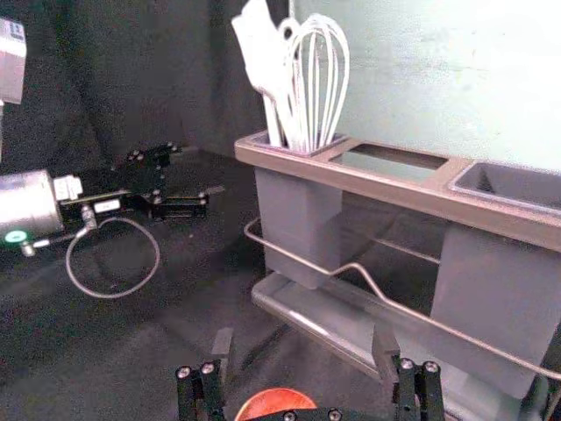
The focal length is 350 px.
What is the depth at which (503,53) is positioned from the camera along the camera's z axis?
59.7 centimetres

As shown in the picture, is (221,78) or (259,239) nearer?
(259,239)

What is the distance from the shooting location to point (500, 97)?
24.70 inches

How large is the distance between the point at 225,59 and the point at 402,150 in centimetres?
69.1

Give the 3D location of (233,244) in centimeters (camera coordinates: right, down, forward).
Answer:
(-5.8, 4.1, 43.5)

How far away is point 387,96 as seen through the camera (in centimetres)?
76.2

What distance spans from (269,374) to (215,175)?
1.427 ft

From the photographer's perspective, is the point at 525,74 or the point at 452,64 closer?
the point at 525,74

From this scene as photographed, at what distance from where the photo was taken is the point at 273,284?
34.3 centimetres

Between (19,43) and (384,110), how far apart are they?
0.70 metres

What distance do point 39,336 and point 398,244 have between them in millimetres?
391

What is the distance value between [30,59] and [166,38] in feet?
0.84

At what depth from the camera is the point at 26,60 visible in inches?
23.39

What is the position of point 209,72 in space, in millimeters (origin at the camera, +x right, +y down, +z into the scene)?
(-164, -326, 806)

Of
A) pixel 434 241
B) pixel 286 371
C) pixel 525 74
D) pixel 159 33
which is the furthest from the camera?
pixel 159 33

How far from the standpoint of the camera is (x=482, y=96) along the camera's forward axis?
2.116 feet

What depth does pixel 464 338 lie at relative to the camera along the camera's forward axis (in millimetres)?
195

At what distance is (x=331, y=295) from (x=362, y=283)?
0.04 meters

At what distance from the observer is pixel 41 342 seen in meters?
0.32

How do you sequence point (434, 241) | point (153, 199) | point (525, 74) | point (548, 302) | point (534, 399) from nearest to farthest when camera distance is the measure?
1. point (548, 302)
2. point (534, 399)
3. point (153, 199)
4. point (434, 241)
5. point (525, 74)

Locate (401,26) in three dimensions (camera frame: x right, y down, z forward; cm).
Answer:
(24.2, -36.9, 68.4)

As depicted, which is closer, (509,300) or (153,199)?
(509,300)

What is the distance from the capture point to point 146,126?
2.565 ft
